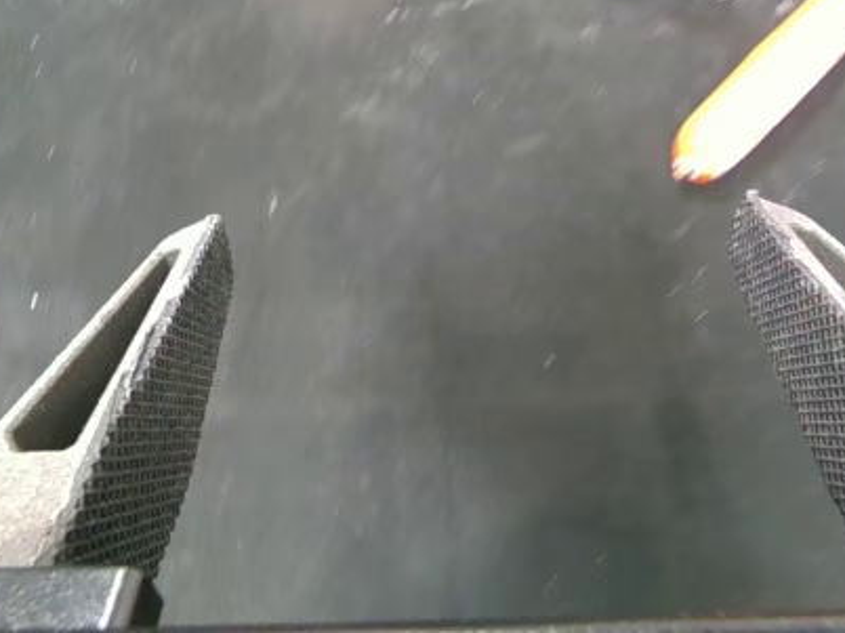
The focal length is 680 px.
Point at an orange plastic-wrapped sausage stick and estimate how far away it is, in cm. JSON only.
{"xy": [782, 68], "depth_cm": 29.2}
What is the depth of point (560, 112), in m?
0.312
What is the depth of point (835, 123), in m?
0.312
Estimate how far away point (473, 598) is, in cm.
23.2
